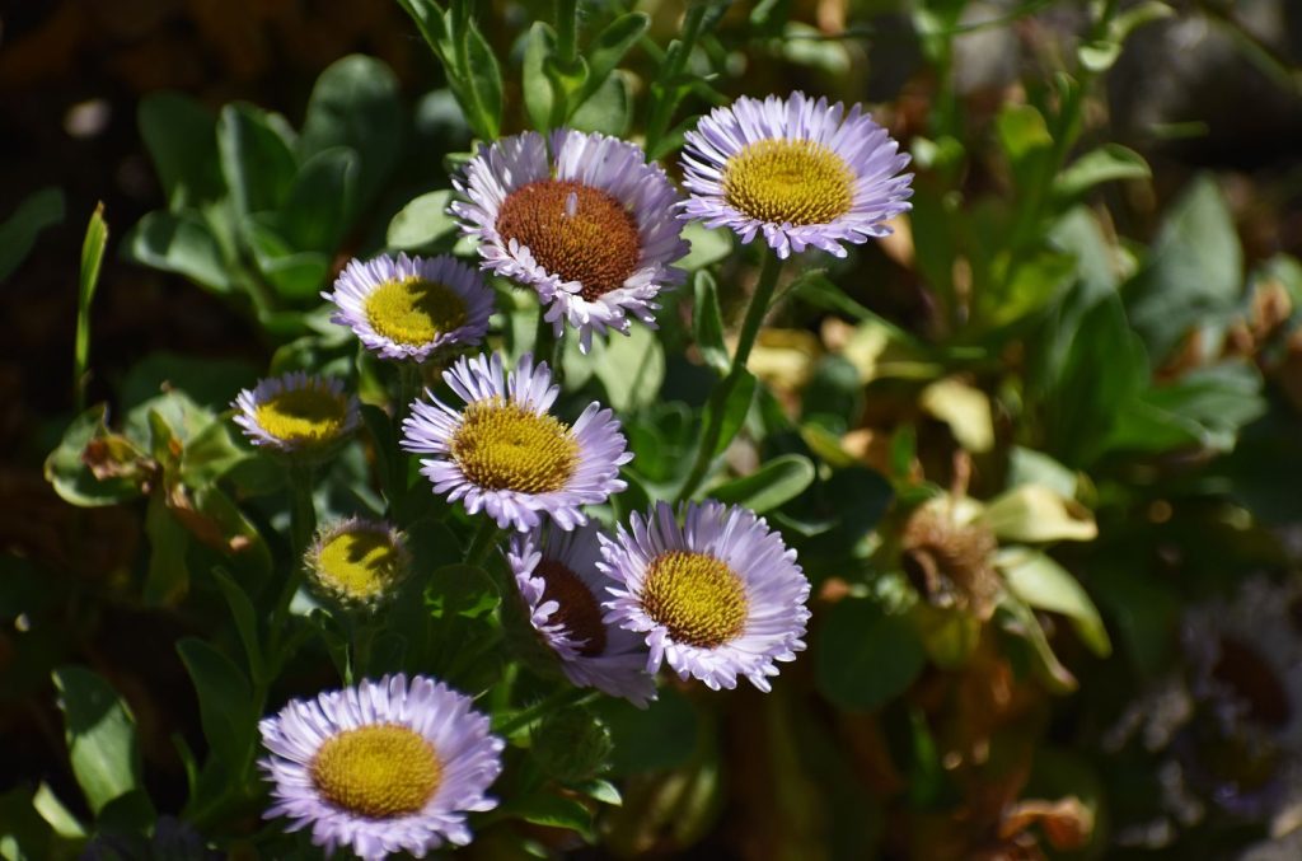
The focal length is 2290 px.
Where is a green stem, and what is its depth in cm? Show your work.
Pixel: (734, 373)
Edge pixels: (682, 500), (774, 256)
Size in pixels = √((774 − 682)² + (500 − 256)²) = 261 px
Real size ≈ 4.6 cm
Depth = focal length × real size ÷ size in pixels = 2290 × 4.6 ÷ 261 = 40.4 cm
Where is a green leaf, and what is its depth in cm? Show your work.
Pixel: (87, 298)
Edge pixels: (78, 407), (102, 204)
Size in pixels = √((102 − 78)² + (407 − 204)²) = 204 px
Real size ≈ 3.8 cm
Depth = focal length × real size ÷ size in pixels = 2290 × 3.8 ÷ 204 = 42.7 cm
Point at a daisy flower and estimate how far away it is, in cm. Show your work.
Pixel: (380, 764)
Edge pixels: (263, 767), (500, 764)
Size in pixels = √((500 − 263)² + (767 − 764)²) = 237 px
Real size ≈ 3.5 cm
Depth = focal length × real size ÷ size in pixels = 2290 × 3.5 ÷ 237 = 33.8 cm
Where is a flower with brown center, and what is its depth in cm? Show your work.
Pixel: (575, 225)
Edge pixels: (476, 155), (670, 285)
Size in pixels = √((670 − 476)² + (285 − 155)²) = 234 px
Real size ≈ 3.9 cm
Depth = focal length × real size ÷ size in pixels = 2290 × 3.9 ÷ 234 = 38.2 cm
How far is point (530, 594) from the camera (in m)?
0.355
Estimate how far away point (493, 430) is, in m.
0.359
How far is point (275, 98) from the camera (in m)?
0.557
